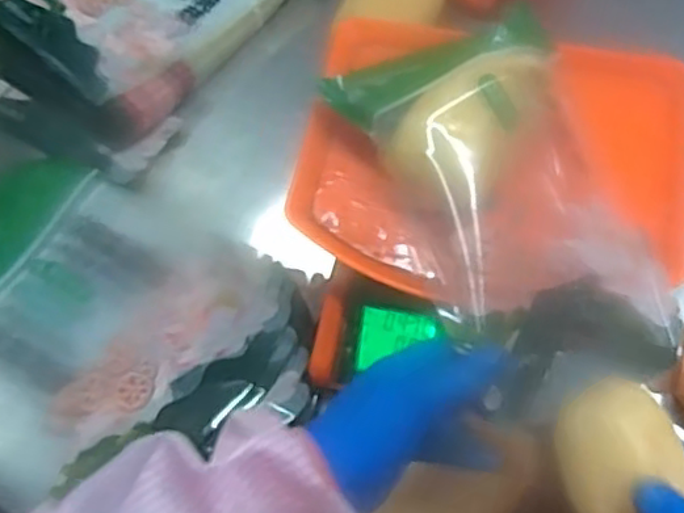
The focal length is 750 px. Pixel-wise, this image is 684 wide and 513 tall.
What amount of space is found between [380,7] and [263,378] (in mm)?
343

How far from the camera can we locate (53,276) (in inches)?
27.15

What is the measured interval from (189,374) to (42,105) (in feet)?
1.05

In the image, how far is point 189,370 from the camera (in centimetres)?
63.4

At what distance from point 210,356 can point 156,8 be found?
35.2 cm

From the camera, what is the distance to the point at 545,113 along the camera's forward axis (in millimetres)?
480

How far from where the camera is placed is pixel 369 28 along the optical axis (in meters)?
0.60

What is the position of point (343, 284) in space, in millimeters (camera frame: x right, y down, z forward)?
(5, 19, 563)

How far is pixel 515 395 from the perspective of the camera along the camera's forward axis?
43.7 cm

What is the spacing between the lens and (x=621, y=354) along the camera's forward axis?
16.77 inches

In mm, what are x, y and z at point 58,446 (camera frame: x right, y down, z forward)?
(-208, 141, 635)

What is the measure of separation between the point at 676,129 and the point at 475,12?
0.889 feet

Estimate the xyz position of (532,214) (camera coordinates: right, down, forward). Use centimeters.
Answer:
(12.1, -2.7, 46.0)

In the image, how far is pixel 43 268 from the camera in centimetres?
68.9

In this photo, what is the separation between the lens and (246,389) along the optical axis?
0.61m

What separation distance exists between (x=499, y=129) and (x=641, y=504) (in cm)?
24.3

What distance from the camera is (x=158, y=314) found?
0.66 m
